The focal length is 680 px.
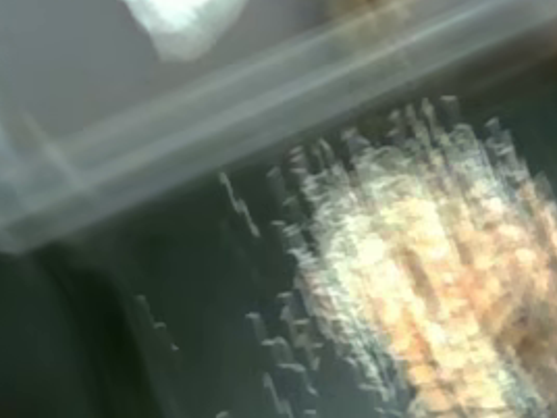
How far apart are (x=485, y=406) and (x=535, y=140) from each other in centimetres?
13.3

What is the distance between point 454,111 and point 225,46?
0.380 feet

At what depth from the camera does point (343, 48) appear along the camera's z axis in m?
0.333

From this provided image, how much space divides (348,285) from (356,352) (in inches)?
1.27

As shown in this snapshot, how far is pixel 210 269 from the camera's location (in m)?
0.323

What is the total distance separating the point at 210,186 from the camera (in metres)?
0.323

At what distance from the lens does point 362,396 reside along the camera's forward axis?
1.056 feet

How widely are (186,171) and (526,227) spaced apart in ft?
0.547

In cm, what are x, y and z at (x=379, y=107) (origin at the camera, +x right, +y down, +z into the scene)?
(4.9, -4.9, 33.1)

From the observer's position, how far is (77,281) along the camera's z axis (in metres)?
0.317

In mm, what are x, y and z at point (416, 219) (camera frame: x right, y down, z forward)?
(67, 5, 326)

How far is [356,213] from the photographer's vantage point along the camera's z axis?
0.327 metres

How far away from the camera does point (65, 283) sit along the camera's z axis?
1.040ft

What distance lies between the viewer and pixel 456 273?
322 mm

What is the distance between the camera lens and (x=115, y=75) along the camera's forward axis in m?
0.326

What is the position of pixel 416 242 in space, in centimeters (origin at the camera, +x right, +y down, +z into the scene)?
(6.6, 1.6, 32.4)

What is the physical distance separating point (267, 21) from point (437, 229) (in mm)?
130

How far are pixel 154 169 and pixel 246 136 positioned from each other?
4.6cm
